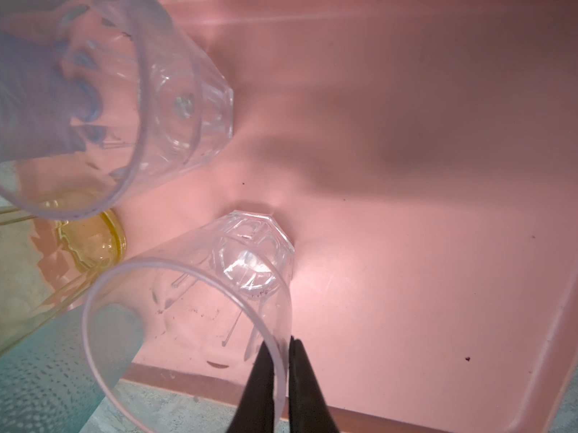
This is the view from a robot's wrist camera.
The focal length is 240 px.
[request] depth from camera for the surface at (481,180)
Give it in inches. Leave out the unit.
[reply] 5.4
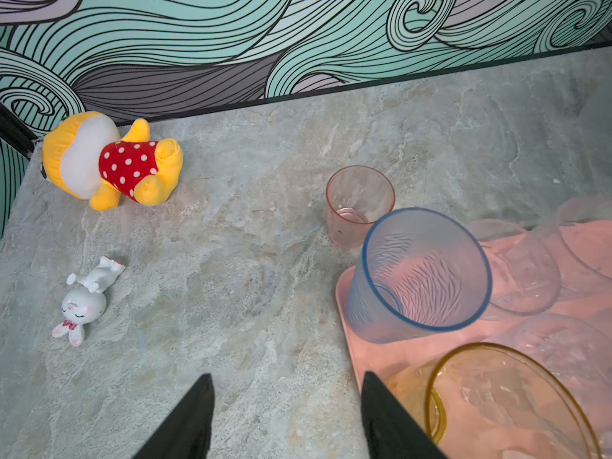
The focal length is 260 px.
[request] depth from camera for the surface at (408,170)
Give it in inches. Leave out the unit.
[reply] 15.9
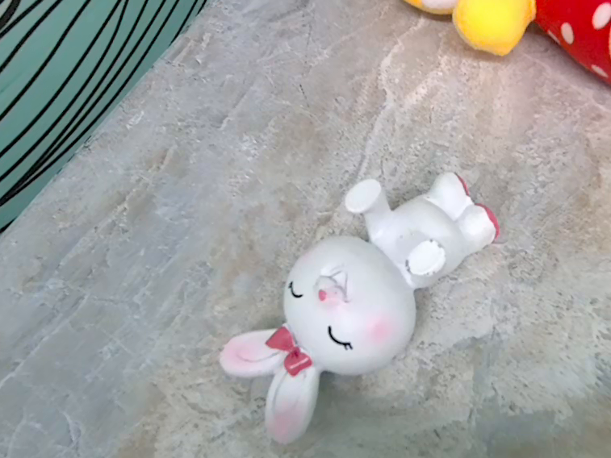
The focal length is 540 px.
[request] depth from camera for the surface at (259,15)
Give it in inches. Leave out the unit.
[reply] 12.1
